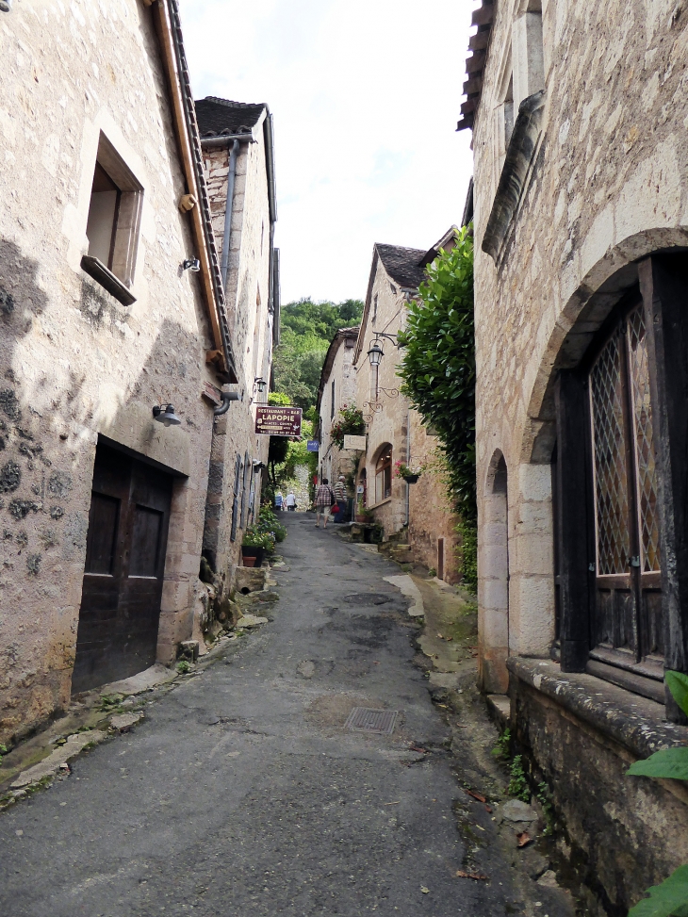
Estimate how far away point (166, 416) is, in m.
5.18
